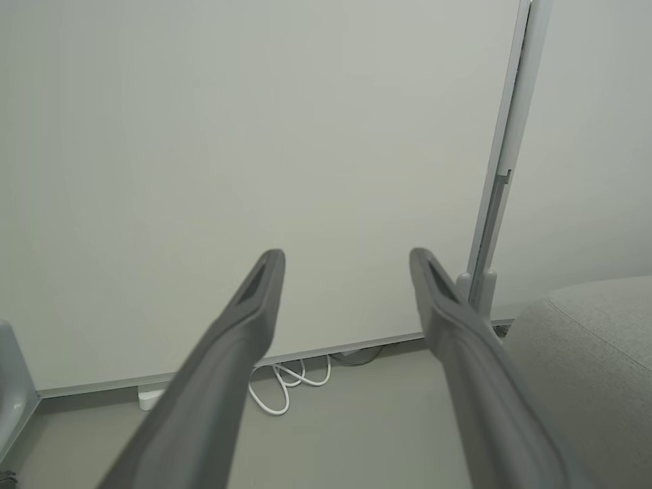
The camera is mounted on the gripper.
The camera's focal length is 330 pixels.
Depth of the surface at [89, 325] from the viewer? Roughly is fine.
~0.66 metres
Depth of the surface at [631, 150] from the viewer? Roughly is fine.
~0.80 metres
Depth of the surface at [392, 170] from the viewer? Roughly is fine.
~0.68 metres
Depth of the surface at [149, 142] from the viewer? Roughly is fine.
~0.56 metres
